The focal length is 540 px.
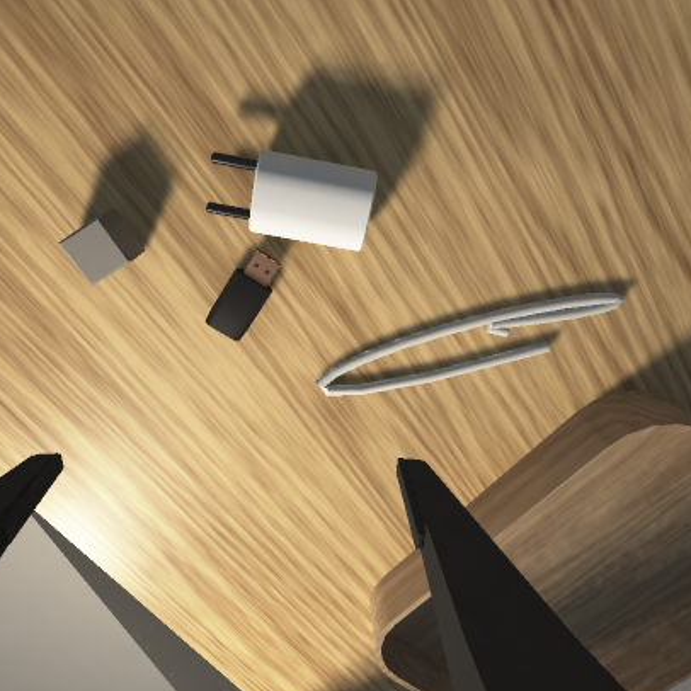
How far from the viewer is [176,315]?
0.25m

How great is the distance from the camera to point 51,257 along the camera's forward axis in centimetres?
23.3

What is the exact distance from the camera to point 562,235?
24.1cm

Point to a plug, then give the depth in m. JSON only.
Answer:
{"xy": [244, 296], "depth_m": 0.236}

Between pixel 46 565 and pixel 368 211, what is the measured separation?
1506 millimetres

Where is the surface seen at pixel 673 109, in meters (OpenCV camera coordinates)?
(0.127, -0.092, 0.224)

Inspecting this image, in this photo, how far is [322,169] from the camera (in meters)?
0.21

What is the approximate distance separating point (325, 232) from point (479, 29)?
93 millimetres

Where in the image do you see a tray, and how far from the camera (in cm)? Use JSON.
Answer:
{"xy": [616, 550], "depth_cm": 30.9}

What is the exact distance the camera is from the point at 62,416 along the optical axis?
264mm

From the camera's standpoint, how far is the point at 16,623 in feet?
4.63

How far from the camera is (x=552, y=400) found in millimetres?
273

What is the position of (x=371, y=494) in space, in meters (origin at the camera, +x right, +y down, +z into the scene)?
(0.014, 0.081, 0.290)

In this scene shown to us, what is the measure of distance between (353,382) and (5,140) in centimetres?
18.0

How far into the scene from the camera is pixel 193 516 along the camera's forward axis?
0.29 m

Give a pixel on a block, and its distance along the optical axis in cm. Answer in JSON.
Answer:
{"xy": [102, 245], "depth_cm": 21.2}
